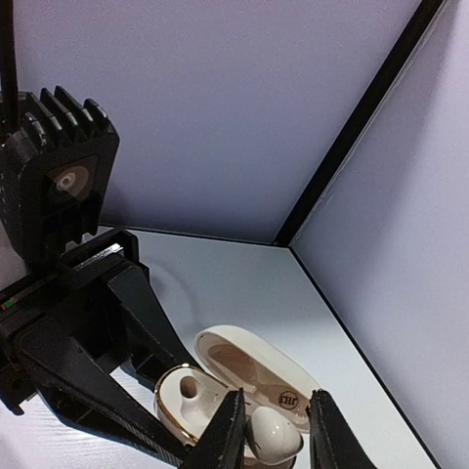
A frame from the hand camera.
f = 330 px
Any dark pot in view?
No
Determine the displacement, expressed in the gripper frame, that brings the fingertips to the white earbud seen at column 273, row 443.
0.1 inches to the left, 0.1 inches down, 0.5 inches back
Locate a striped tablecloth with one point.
Can't see any striped tablecloth
